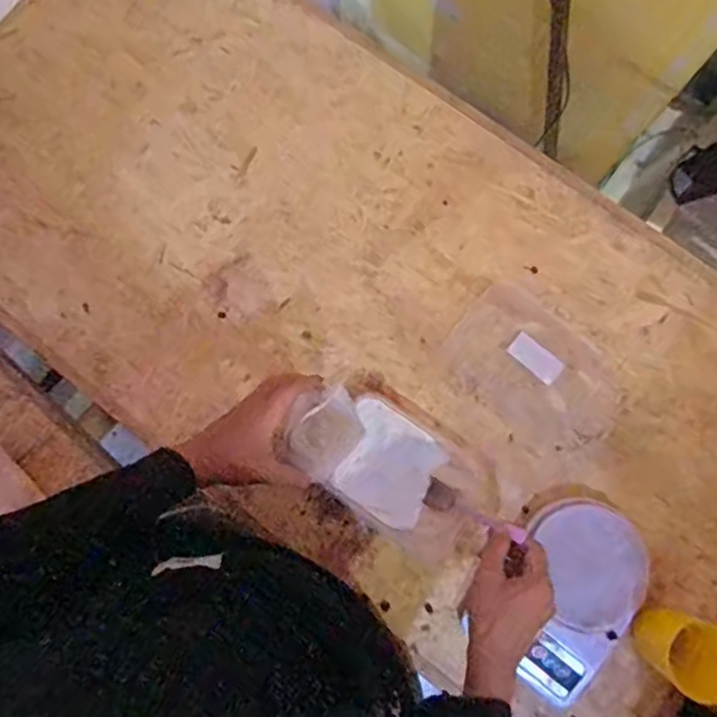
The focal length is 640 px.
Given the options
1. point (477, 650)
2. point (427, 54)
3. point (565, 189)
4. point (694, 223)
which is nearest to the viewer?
point (477, 650)

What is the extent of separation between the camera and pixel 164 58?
0.829 meters

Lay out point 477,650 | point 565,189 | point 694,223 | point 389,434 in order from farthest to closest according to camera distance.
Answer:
point 694,223, point 565,189, point 389,434, point 477,650

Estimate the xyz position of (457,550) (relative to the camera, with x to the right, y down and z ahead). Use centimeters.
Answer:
(10.9, 21.0, 72.6)

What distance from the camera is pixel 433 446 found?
2.398ft

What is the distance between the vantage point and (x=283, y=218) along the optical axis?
79.4cm

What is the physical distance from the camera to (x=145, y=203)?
2.627ft

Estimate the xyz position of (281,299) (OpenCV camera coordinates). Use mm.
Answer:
(-94, -72, 777)

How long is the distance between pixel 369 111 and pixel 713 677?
0.728 m

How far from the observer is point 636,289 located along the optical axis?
2.578ft

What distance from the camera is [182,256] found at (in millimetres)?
790

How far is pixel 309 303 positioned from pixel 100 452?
0.302 meters

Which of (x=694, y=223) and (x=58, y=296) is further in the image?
(x=694, y=223)

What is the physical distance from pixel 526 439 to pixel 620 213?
0.310m

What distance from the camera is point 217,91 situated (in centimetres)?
82.4

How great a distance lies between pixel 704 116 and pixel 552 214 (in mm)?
943

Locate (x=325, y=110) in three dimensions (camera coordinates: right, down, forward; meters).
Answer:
(-0.043, -0.323, 0.815)

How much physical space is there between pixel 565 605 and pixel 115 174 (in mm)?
738

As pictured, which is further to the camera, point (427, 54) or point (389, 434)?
point (427, 54)

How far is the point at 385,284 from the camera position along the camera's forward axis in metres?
0.788

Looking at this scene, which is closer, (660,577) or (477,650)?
(477,650)

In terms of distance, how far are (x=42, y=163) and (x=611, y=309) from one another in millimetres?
749

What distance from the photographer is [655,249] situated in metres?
0.799
